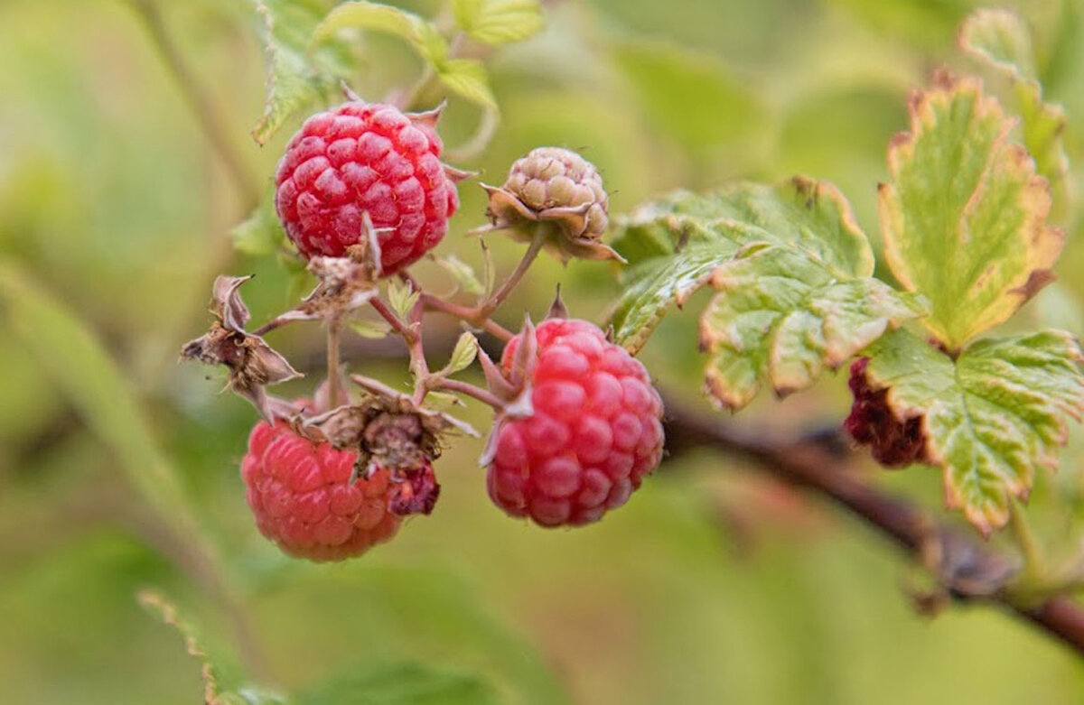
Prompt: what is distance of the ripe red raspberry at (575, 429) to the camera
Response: 19 cm

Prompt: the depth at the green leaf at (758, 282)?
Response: 20 cm

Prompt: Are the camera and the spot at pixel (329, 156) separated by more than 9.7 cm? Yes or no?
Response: yes

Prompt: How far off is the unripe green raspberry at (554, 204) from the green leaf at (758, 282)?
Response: 2 cm

